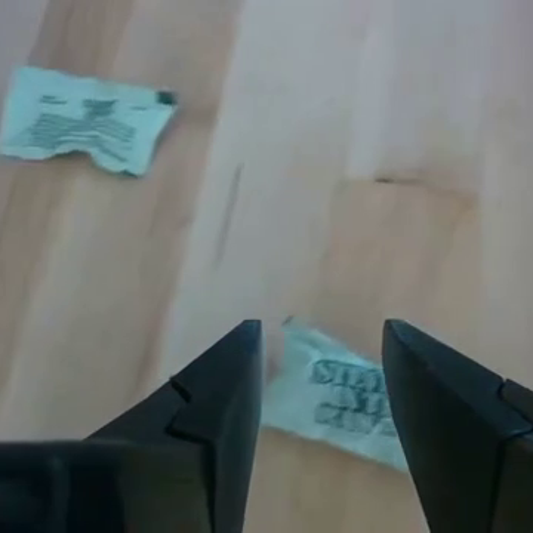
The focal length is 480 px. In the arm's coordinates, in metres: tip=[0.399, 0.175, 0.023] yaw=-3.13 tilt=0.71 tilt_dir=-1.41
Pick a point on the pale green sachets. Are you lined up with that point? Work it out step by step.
Pale green sachets: pixel (338, 400)
Spot straight below the gripper: (335, 360)
Error right in the image ≈ 0.000 m
Error up in the image ≈ -0.010 m
Image right, in the arm's axes = (cos(yaw), sin(yaw)) = (cos(-3.13), sin(-3.13)) = (-1.000, -0.012)
Image up, in the arm's axes = (-sin(yaw), cos(yaw)) = (0.012, -1.000)
Move = error right × image right + error up × image up = 0.000 × (-1.000, -0.012) + (-0.010) × (0.012, -1.000) = (0.000, 0.010) m
Goal = tip + move = (0.399, 0.175) + (0.000, 0.010) = (0.399, 0.185) m
Length of the move = √(0.000² + 0.010²) = 0.010 m
Lined up (within 0.02 m)? 0.010 < 0.02, so yes
